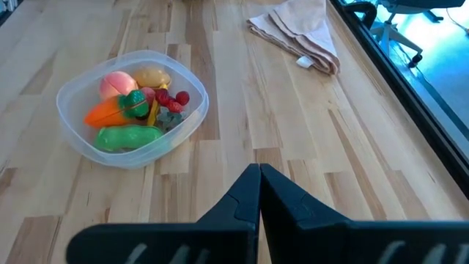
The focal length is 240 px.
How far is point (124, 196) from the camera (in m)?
0.277
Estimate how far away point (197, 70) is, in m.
0.417
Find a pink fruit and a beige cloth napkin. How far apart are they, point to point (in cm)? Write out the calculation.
Pink fruit: at (118, 83), depth ≈ 31.5 cm
Beige cloth napkin: at (292, 26), depth ≈ 50.1 cm
Gap across the image ≈ 31.4 cm
Depth gap = 50.1 - 31.5 = 18.6 cm
Straight-line distance = √(gap across the image² + depth gap²) = √(31.4² + 18.6²) = 36.5 cm
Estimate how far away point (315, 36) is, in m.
0.478
